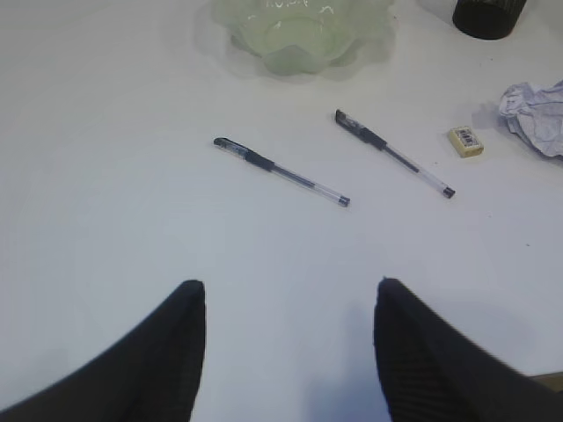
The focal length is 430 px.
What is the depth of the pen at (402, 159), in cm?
43.9
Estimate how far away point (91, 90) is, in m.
0.49
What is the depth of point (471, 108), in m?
0.49
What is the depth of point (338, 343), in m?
0.33
